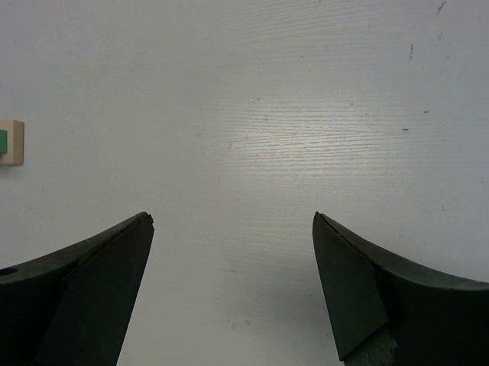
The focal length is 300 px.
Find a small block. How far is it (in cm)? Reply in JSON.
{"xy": [12, 156], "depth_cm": 40.1}
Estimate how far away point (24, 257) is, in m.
0.404
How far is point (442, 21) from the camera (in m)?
0.256
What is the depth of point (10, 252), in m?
0.413
